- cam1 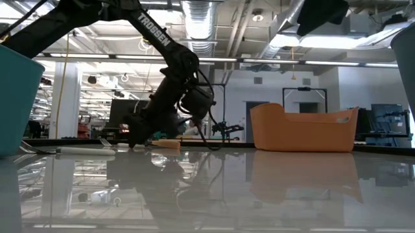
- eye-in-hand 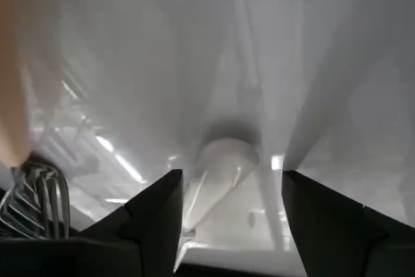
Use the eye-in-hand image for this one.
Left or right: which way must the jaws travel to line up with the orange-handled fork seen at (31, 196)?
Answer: Confirmed: left.
